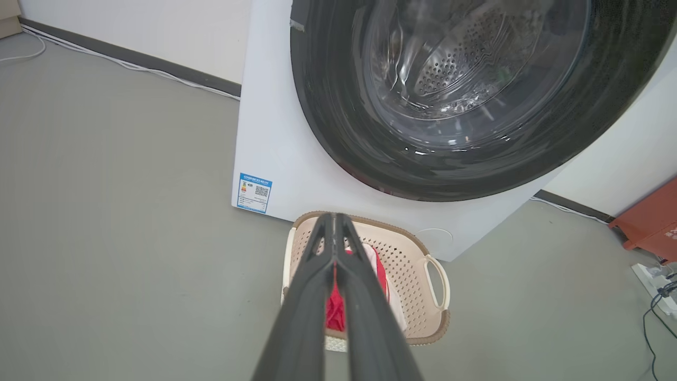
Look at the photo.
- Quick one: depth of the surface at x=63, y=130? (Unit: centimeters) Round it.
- roughly 66 centimeters
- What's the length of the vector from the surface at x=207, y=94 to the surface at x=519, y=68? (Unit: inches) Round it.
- roughly 41 inches
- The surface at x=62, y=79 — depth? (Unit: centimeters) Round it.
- roughly 80 centimeters
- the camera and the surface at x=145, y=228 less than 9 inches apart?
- no
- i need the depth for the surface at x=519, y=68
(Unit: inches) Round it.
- roughly 16 inches
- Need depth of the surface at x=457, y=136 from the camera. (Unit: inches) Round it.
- roughly 18 inches
